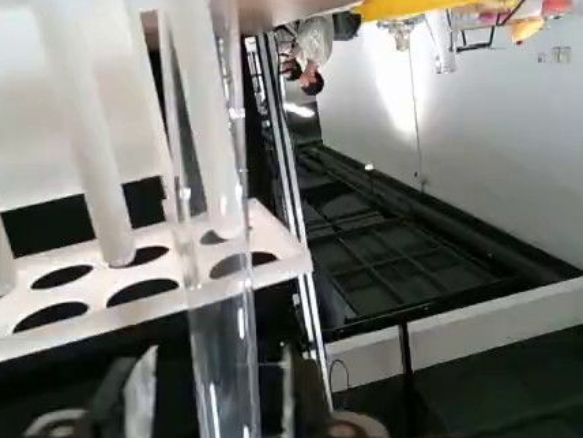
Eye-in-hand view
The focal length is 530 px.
Quick check: how far is the surface at (x=128, y=367) from the surface at (x=37, y=363)?
In the real scene, the surface at (x=128, y=367) and the surface at (x=37, y=363) are separated by 1425 mm, point to point.
Are the camera and the surface at (x=128, y=150) separated by more than 70 mm? Reply YES or NO.
YES
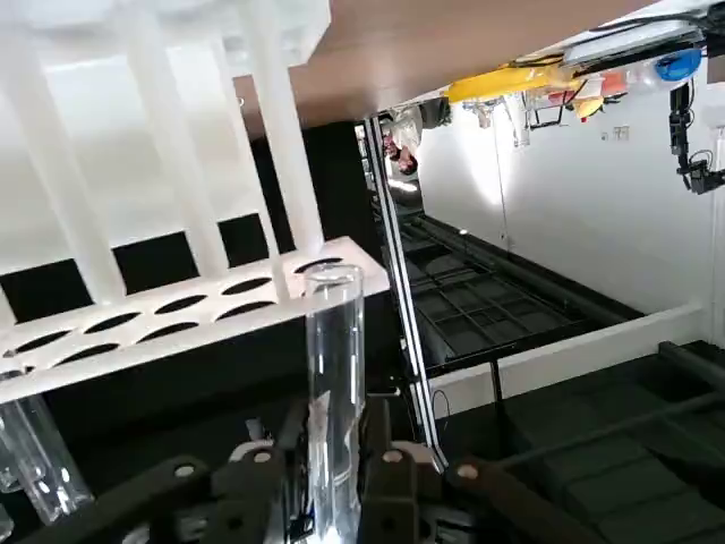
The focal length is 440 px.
Quick check: how far is the surface at (x=309, y=232) from the surface at (x=116, y=116)?
In the real scene, the surface at (x=309, y=232) and the surface at (x=116, y=116) are separated by 78 mm, point to point.
Are the camera and the surface at (x=225, y=363) separated by more than 1000 mm? Reply YES or NO.
YES
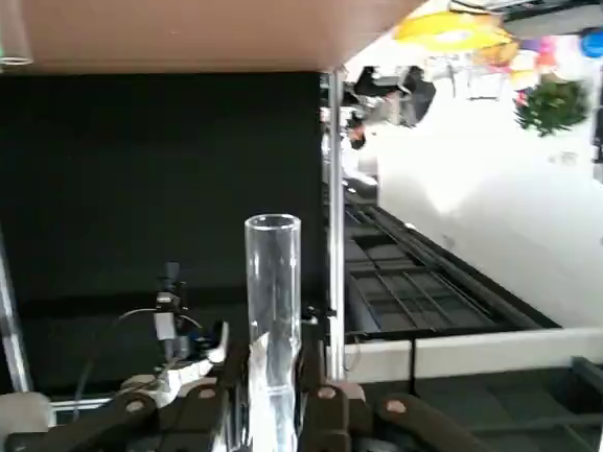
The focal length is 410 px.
Quick check: how far is the surface at (x=132, y=441) from the surface at (x=246, y=169)?
In the real scene, the surface at (x=132, y=441) and the surface at (x=246, y=169) are separated by 1325 mm, point to point.
Are the camera and the surface at (x=284, y=112) separated by more than 2000 mm? Reply YES or NO.
NO
